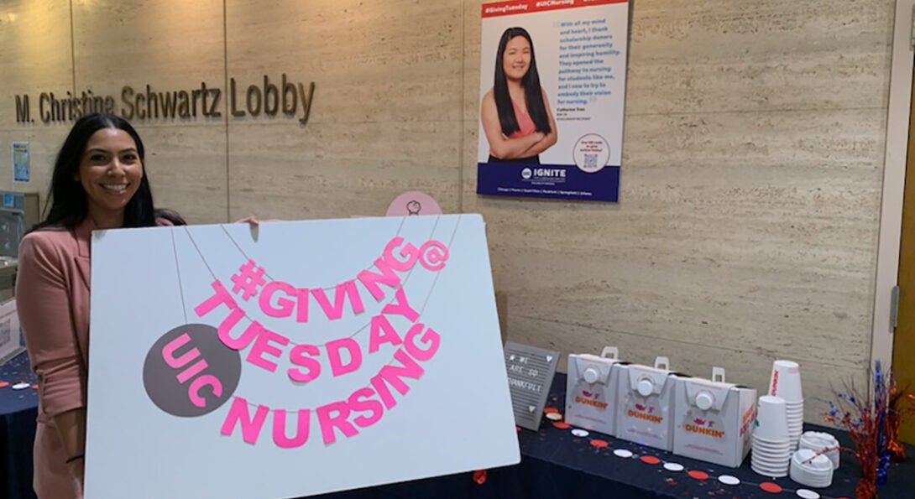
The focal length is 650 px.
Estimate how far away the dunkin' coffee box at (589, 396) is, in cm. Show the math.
Edges: (605, 346), (599, 432)
Actual size ≈ 27.5 cm
Size in the image = √((605 - 599)² + (432 - 346)²) = 86 px
Distance from the camera = focal length × actual size / size in the image = 650 × 27.5 / 86 = 207.8 cm
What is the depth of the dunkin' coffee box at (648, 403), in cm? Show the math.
Edges: (657, 357), (652, 447)
Actual size ≈ 27.4 cm
Size in the image = √((657 - 652)² + (447 - 357)²) = 90 px
Distance from the camera = focal length × actual size / size in the image = 650 × 27.4 / 90 = 197.9 cm
